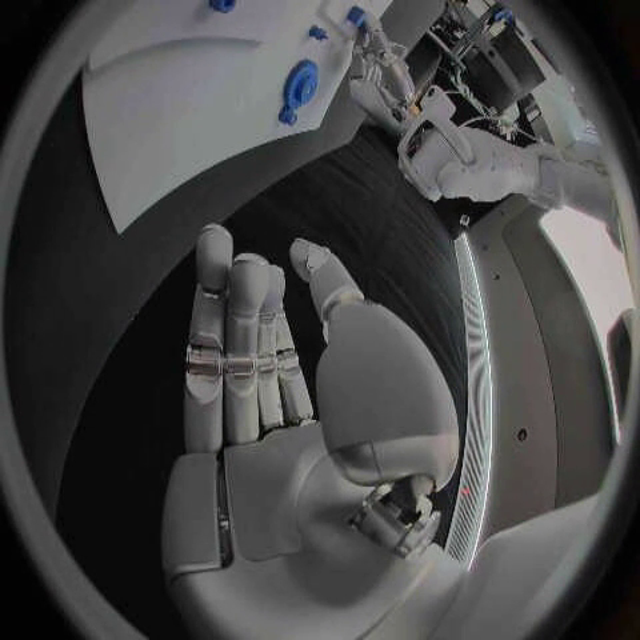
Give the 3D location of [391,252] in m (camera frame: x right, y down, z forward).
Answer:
(0.590, -0.415, 1.281)

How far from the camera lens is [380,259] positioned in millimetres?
1190

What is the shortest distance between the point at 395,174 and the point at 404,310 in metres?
1.56

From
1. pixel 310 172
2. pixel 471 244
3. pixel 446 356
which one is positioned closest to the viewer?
pixel 310 172

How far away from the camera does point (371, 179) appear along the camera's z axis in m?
1.46

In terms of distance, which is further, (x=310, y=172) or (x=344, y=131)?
(x=310, y=172)

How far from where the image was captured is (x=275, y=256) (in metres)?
0.81

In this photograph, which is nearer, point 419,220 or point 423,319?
point 423,319

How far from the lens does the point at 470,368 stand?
1557 millimetres

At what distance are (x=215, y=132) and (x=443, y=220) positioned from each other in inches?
134.93

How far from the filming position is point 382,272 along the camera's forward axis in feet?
3.80

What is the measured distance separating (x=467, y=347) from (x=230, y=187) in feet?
8.11

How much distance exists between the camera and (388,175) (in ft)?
5.57

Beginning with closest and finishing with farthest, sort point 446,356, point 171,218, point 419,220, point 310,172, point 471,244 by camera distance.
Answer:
point 171,218 → point 310,172 → point 446,356 → point 419,220 → point 471,244

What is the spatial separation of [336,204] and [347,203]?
11.3cm

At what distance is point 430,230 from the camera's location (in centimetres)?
188.5

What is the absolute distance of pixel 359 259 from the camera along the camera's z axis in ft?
3.54

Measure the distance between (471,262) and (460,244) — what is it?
1.427 ft

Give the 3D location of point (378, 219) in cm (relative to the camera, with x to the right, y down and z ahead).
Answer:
(50.5, -64.3, 130.5)

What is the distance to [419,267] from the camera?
1.46 m

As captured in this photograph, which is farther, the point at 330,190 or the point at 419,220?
the point at 419,220

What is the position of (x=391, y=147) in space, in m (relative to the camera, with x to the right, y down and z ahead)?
(1.144, -2.064, 2.074)

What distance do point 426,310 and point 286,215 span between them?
1245mm
